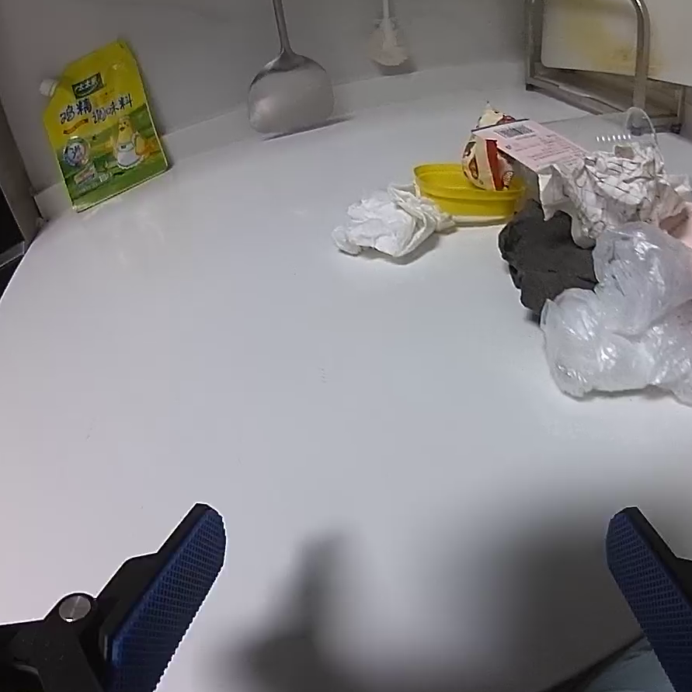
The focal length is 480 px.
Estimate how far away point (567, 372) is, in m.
0.183
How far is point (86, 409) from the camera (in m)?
0.209
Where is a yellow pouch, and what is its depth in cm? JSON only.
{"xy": [99, 124], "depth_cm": 38.6}
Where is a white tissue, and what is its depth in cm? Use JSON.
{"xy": [392, 222], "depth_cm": 27.1}
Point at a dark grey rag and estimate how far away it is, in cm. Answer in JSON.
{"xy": [539, 250], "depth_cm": 24.7}
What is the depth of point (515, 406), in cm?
19.1
